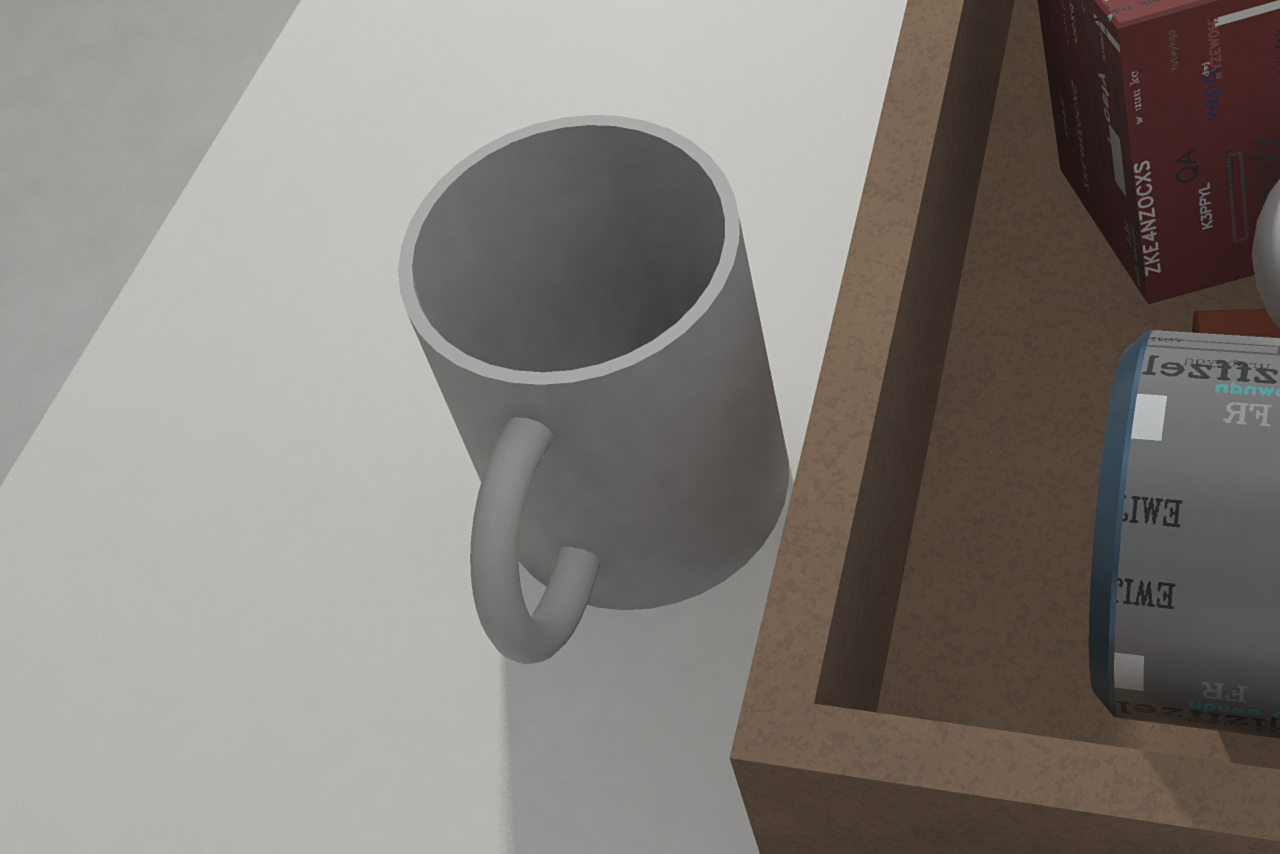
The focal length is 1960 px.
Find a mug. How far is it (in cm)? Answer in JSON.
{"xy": [620, 433], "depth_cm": 40.4}
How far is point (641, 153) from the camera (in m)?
0.43
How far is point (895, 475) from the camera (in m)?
0.42
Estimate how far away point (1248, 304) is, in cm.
47.7
